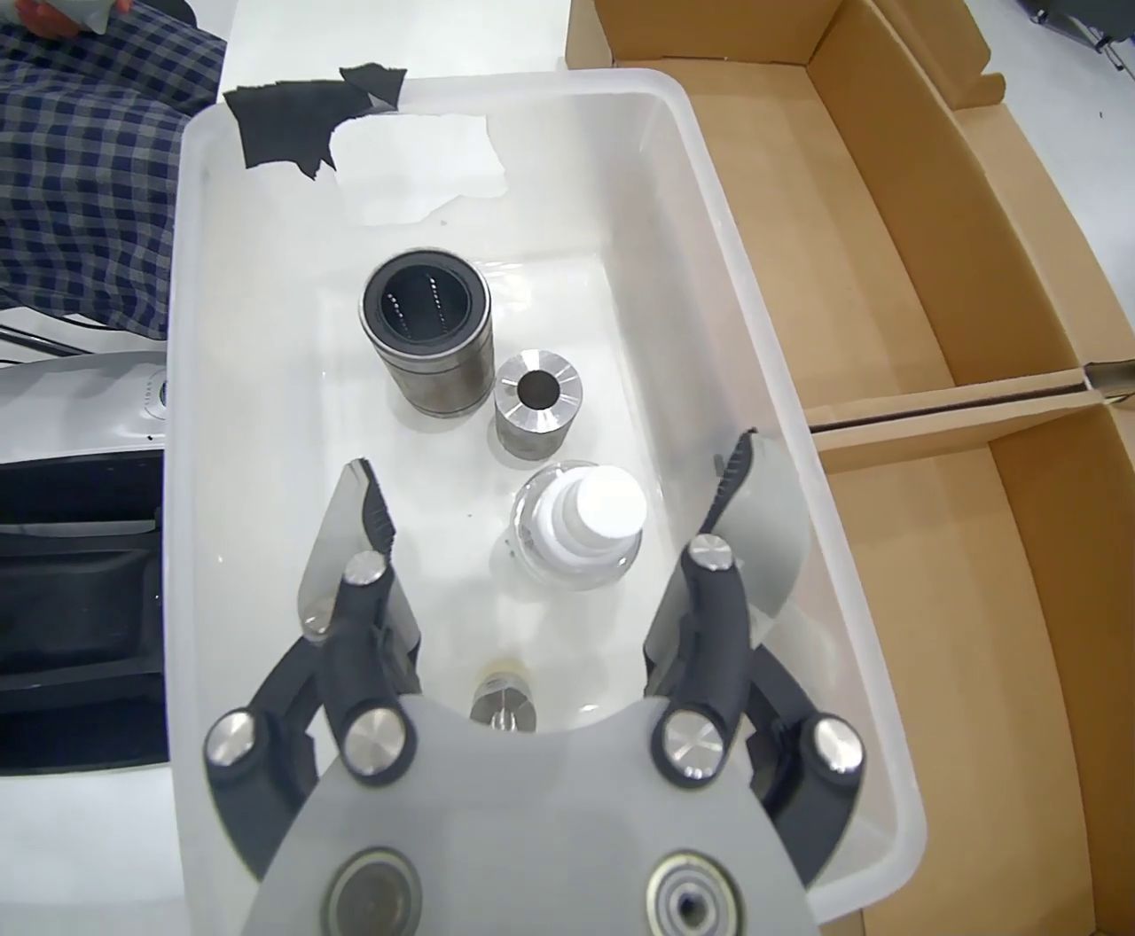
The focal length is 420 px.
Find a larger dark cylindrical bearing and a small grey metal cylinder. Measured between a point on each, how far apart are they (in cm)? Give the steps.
Larger dark cylindrical bearing: at (427, 307), depth ≈ 18.8 cm
Small grey metal cylinder: at (537, 391), depth ≈ 18.3 cm
Difference in the image plane ≈ 6.2 cm
Depth difference = 18.8 - 18.3 = 0.5 cm
Straight-line distance = √(difference in the image plane² + depth difference²) = √(6.2² + 0.5²) = 6.2 cm
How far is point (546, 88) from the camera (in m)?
0.164
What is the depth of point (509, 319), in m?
0.242
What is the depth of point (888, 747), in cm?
11.1
